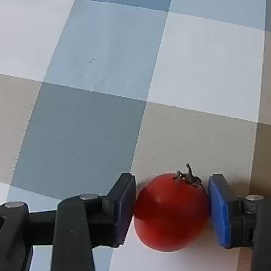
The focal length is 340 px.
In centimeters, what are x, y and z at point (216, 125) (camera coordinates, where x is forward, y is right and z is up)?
(18.8, 4.6, 0.6)

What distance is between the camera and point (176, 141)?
18.7cm

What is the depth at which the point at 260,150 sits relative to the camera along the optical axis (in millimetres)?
182

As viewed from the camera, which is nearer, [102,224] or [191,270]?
[102,224]

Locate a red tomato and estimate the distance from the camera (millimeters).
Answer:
(170,212), 142 millimeters

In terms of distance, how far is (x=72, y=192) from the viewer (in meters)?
0.182

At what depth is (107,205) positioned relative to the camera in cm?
11.4

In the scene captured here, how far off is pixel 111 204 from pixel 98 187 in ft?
0.225

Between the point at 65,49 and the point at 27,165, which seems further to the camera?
the point at 65,49

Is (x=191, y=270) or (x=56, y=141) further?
(x=56, y=141)

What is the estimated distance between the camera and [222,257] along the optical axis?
16.7 cm

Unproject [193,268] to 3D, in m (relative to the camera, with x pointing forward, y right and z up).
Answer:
(0.166, 0.029, -0.070)

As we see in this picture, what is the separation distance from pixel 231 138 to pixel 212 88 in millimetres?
32

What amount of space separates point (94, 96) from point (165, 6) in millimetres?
78

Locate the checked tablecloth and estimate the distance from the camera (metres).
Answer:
(126,10), 0.214 metres

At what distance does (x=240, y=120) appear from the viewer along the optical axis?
188 mm

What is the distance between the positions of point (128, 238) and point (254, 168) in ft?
0.255

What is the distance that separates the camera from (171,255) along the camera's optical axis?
0.169 m

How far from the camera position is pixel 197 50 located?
20.2cm
